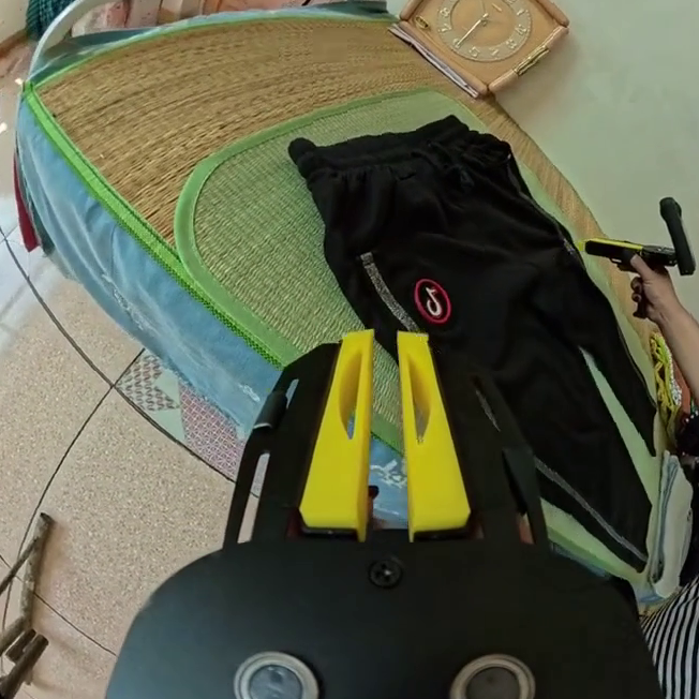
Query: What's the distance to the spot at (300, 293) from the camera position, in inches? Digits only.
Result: 11.1
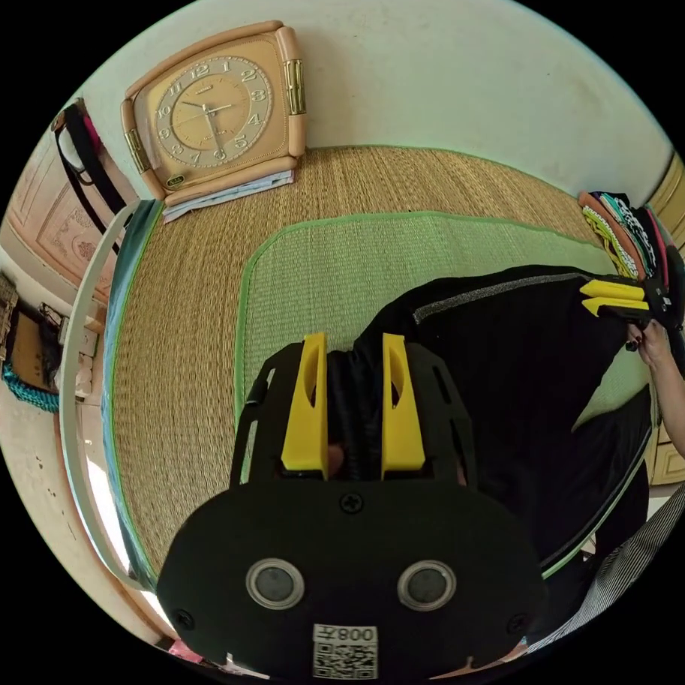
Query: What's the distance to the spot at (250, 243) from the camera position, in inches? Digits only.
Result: 14.1
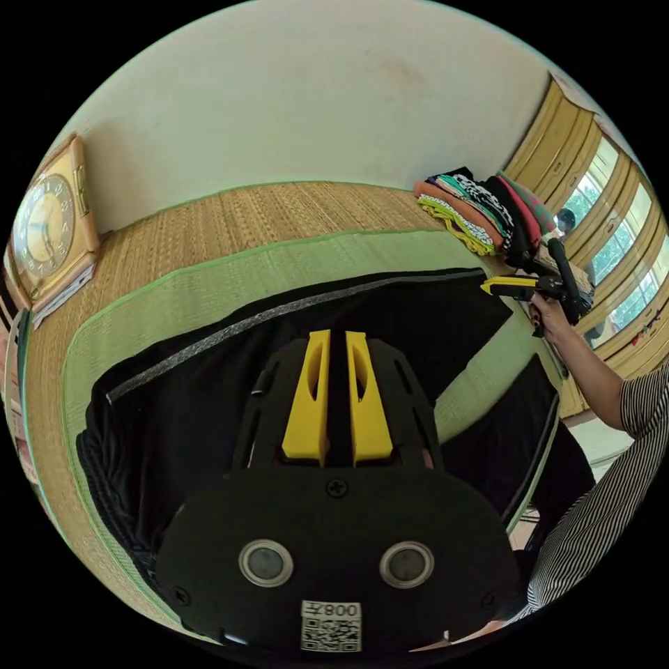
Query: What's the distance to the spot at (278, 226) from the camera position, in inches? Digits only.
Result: 16.4
